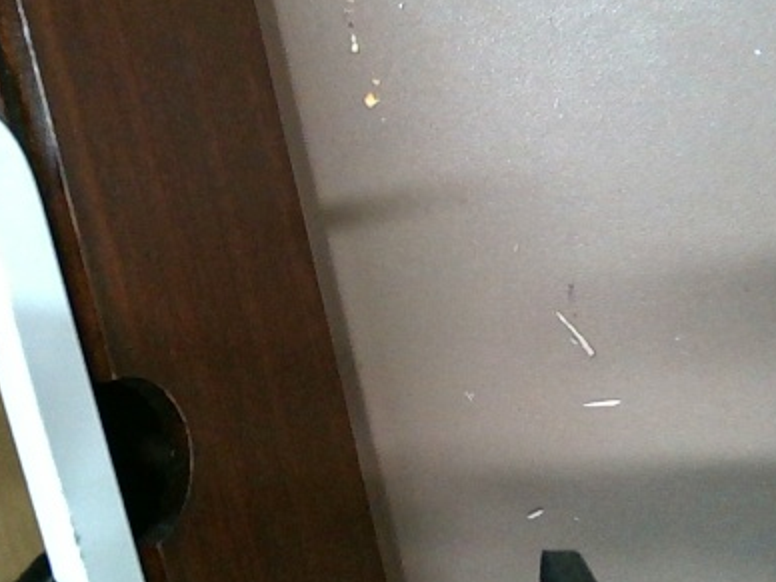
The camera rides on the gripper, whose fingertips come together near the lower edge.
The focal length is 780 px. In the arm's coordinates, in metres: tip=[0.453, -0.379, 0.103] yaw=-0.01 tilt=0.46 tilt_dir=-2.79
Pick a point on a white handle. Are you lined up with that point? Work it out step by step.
White handle: pixel (19, 367)
Going straight down, the gripper lands at: (470, 386)
Offset right in the image ≈ -0.029 m
Offset up in the image ≈ 0.057 m
Image right, in the arm's axes = (cos(yaw), sin(yaw)) = (cos(-0.01), sin(-0.01)) = (1.000, -0.010)
Image up, in the arm's axes = (-sin(yaw), cos(yaw)) = (0.010, 1.000)
Move = offset right × image right + offset up × image up = -0.029 × (1.000, -0.010) + 0.057 × (0.010, 1.000) = (-0.028, 0.057) m
Target = tip + move = (0.453, -0.379) + (-0.028, 0.057) = (0.425, -0.322) m
Distance to move = √((-0.028)² + 0.057²) = 0.064 m
Lined up (within 0.02 m)? 0.064 ≥ 0.02, so no
